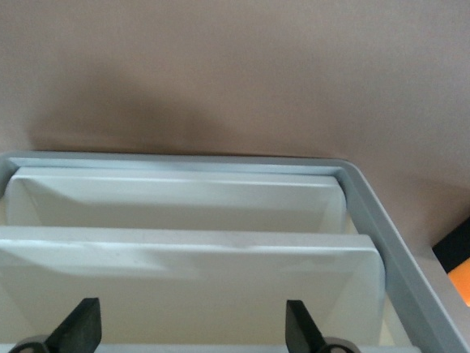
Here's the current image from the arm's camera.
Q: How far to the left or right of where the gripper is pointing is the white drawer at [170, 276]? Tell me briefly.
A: That's 18mm left.
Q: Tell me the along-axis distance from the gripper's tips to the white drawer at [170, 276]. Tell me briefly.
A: 41mm in the pointing direction.
